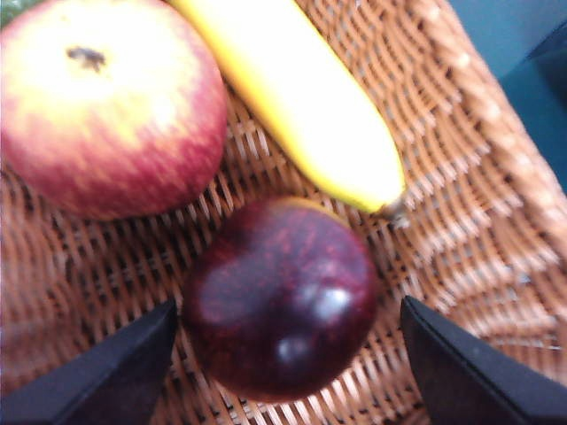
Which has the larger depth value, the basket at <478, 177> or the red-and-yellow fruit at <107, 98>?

basket

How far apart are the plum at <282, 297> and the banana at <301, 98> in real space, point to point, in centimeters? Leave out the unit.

7.5

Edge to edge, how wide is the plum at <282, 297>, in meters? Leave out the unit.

0.050

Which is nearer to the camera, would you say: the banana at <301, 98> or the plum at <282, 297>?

plum

